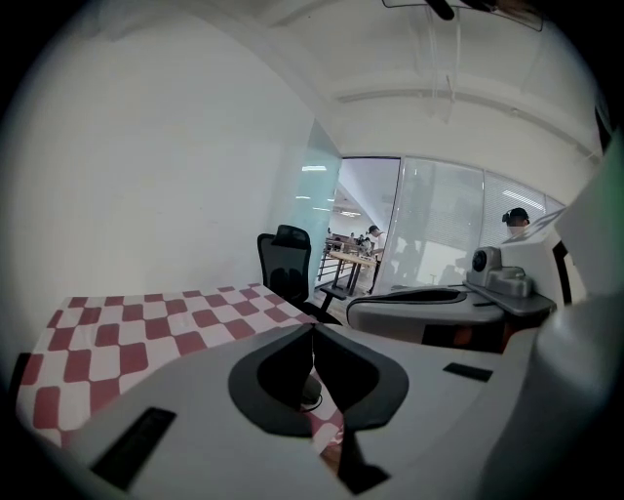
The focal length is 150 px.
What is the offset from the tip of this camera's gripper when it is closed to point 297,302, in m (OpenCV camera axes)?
(-0.142, 0.429, 1.223)

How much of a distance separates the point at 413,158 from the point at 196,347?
2.575m

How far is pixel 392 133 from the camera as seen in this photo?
5.386 feet

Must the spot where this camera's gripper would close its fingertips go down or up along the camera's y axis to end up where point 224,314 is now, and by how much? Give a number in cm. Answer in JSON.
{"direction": "down", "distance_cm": 14.7}

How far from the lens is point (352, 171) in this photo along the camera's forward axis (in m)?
2.378

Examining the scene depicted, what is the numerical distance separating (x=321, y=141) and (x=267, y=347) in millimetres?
2096

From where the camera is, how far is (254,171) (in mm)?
1107

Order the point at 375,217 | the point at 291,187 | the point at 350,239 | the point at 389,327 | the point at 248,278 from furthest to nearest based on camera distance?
1. the point at 350,239
2. the point at 375,217
3. the point at 291,187
4. the point at 248,278
5. the point at 389,327

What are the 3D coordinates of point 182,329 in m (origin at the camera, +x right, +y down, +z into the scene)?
(-0.333, 0.203, 0.279)

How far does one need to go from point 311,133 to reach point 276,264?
1.494 m

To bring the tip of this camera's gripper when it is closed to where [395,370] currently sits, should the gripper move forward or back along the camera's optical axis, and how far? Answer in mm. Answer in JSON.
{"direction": "back", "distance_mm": 64}

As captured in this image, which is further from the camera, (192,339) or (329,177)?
(329,177)

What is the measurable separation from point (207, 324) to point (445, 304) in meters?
0.488

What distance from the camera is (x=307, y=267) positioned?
1.390 meters

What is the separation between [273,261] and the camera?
3.797ft

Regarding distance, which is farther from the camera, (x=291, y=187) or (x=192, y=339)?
(x=291, y=187)

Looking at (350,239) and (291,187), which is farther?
(350,239)

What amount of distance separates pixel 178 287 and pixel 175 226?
0.427 metres

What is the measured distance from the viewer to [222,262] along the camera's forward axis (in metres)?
1.078

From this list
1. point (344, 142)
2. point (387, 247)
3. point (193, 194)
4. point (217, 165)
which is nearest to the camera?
point (193, 194)

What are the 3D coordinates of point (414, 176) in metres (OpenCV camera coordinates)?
(1.353, -0.984, 1.591)

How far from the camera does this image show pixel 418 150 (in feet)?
4.951

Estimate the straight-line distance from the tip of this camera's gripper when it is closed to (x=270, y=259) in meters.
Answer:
1.085

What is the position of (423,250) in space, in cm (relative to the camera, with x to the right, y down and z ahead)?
(139.1, -0.4, 158.5)

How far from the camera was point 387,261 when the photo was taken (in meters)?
1.793

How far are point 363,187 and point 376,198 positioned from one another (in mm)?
305

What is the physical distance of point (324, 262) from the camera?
10.427 feet
